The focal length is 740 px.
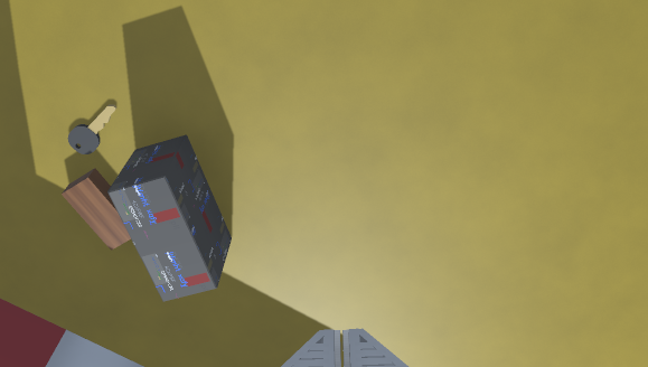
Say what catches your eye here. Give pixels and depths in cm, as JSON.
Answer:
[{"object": "box", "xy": [172, 217], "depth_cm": 48.4}, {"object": "key", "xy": [90, 132], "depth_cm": 53.1}, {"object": "block", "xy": [96, 207], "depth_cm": 54.4}]

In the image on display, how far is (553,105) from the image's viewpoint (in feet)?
1.679

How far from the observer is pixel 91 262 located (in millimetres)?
585

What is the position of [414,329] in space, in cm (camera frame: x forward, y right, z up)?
(60.1, 7.4, -12.0)

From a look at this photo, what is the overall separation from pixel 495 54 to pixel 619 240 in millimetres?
179

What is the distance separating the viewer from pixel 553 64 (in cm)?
49.9

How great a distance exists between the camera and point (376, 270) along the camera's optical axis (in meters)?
0.577

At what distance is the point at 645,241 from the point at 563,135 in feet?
0.370

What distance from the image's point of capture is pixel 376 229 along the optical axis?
22.10 inches

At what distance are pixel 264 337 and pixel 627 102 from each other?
333mm

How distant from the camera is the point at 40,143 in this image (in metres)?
0.541

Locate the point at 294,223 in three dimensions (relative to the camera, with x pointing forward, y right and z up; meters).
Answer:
(0.562, -0.022, -0.030)

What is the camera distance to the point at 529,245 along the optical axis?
562 mm

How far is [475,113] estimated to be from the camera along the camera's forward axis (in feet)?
1.695
